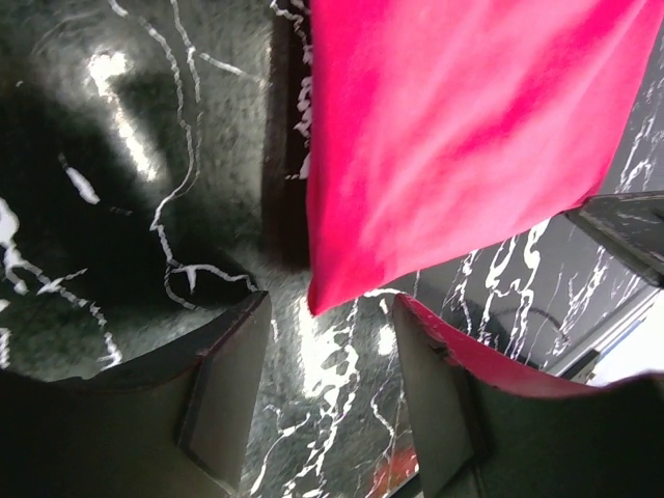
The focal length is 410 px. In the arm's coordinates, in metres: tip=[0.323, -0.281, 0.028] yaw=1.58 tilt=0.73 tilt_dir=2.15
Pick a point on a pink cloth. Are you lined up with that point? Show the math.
Pink cloth: at (471, 118)
Where the gripper would land if it went straight down: (302, 283)
Gap right in the picture: about 0.063 m
Gap up in the picture: about 0.060 m
Picture right, in the arm's axes = (cos(yaw), sin(yaw)) = (cos(1.58), sin(1.58)) = (-0.009, 1.000)
Picture up, in the arm's axes = (-sin(yaw), cos(yaw)) = (-1.000, -0.009)
Move = gap right * picture right + gap up * picture up = 0.063 * (-0.009, 1.000) + 0.060 * (-1.000, -0.009) = (-0.061, 0.062) m
New position = tip + move = (0.323, -0.281) + (-0.061, 0.062) = (0.262, -0.219) m
Distance to move = sqrt((-0.061)^2 + 0.062^2) = 0.087 m
Lined up (within 0.02 m)? 0.087 >= 0.02, so no
